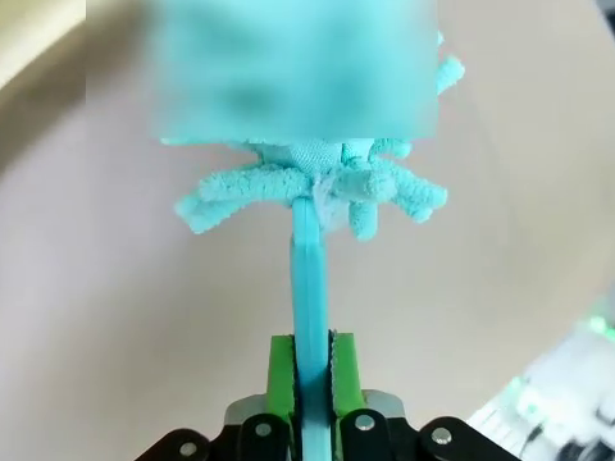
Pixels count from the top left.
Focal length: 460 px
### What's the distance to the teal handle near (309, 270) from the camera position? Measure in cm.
Maybe 13.0 cm.

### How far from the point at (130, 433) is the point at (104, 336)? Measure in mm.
That's roughly 84 mm.

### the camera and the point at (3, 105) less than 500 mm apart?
Yes.

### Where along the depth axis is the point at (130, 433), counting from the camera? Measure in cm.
About 32.4 cm from the camera.

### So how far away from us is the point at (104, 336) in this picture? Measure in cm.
Somewhere near 31.0 cm.

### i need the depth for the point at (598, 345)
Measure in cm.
Roughly 50.9 cm from the viewpoint.

